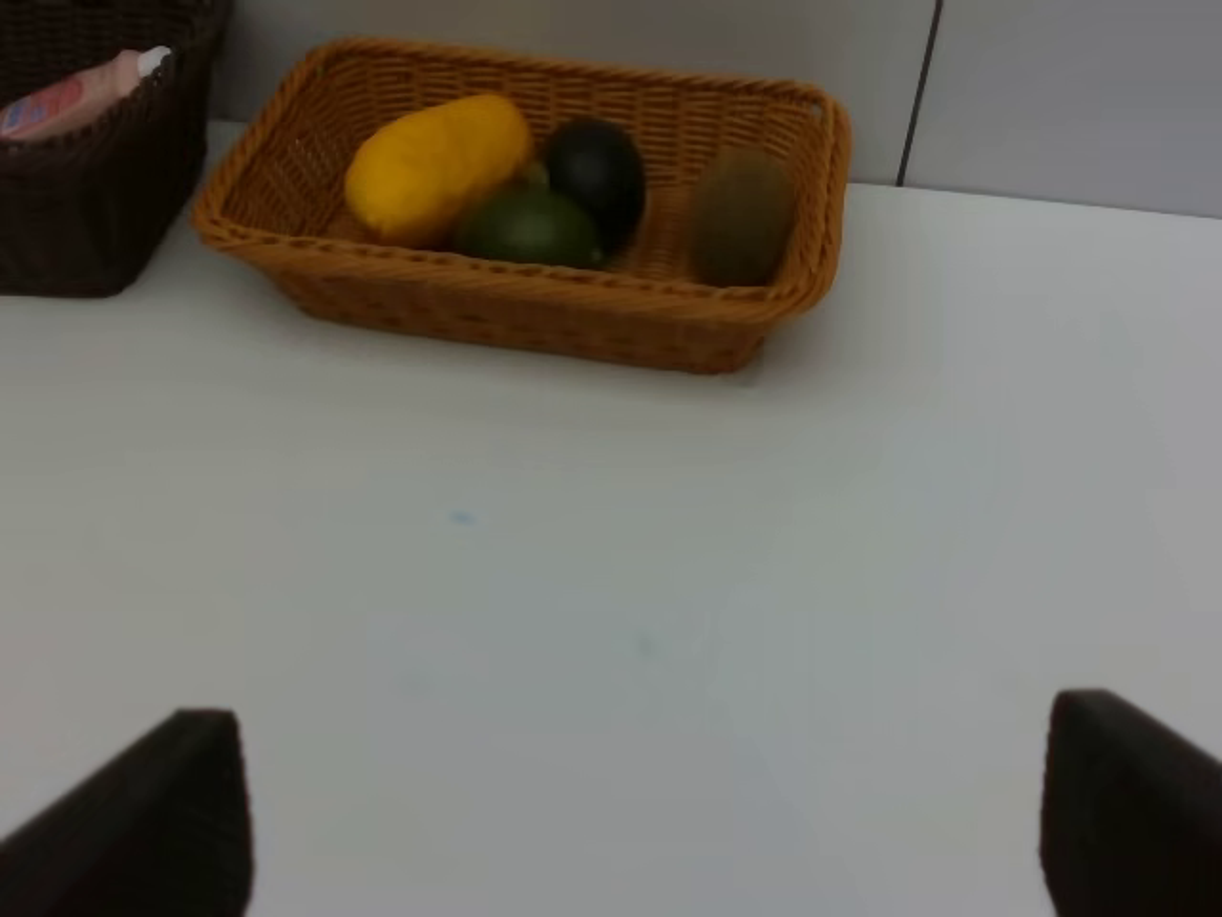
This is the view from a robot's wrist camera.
- Report the longest visible dimension of the orange-tan basket at (270, 209).
- 29.7 centimeters
- What depth does the camera see the pink bottle at?
- 60.9 centimeters
